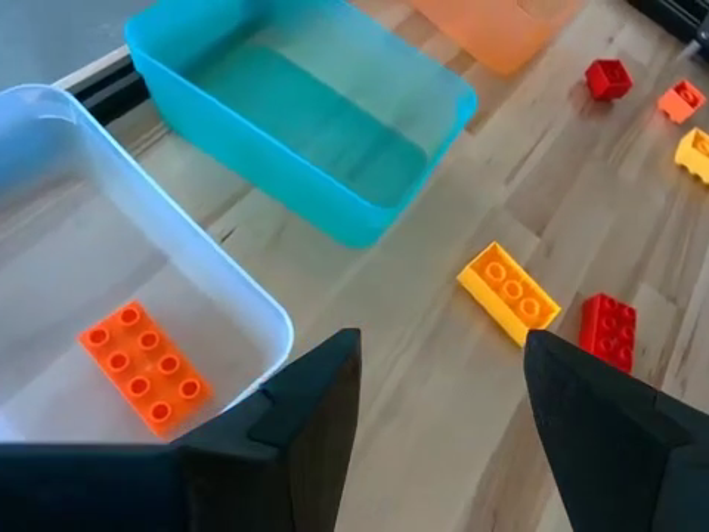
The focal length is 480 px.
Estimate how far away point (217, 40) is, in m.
0.33
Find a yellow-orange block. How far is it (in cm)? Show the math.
Position in the image: (495, 280)
Edge pixels: (489, 312), (527, 275)
Size in pixels = sqrt((527 - 489)^2 + (312 - 275)^2) = 53 px
True size ≈ 3.6 cm
Distance = focal length * true size / size in pixels = 480 * 3.6 / 53 = 32.6 cm
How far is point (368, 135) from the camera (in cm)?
36.3
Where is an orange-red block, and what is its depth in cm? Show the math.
Position in the image: (154, 376)
Edge pixels: (105, 317), (188, 417)
Size in pixels = sqrt((188 - 105)^2 + (417 - 317)^2) = 130 px
True size ≈ 6.5 cm
Distance = focal length * true size / size in pixels = 480 * 6.5 / 130 = 24.0 cm
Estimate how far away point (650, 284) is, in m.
0.39
